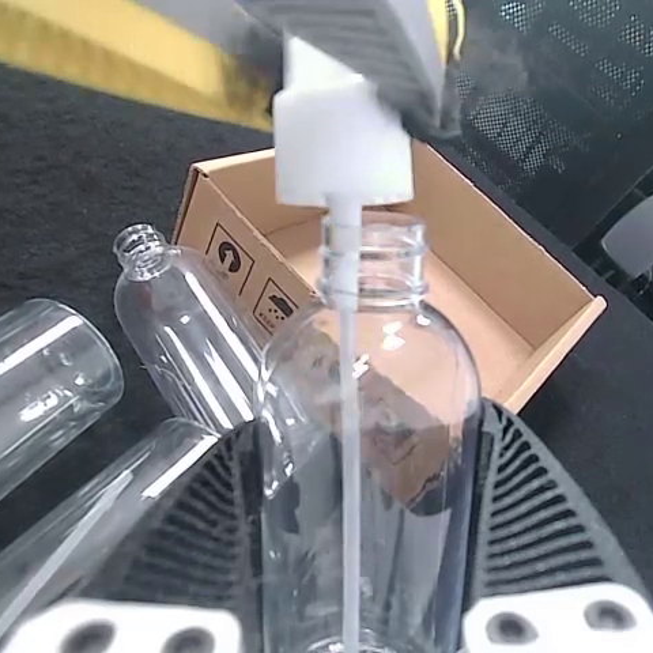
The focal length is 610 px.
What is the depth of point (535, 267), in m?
0.348
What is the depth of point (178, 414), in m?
0.216
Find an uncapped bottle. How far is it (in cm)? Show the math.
Location: (174, 312)
Opposite edges: (139, 354), (232, 295)
Size in the image = √((232 - 139)² + (354 - 295)²) = 110 px
Real size ≈ 4.2 cm
Depth = focal length × real size / size in the image = 610 × 4.2 / 110 = 23.3 cm
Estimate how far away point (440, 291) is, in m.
0.357
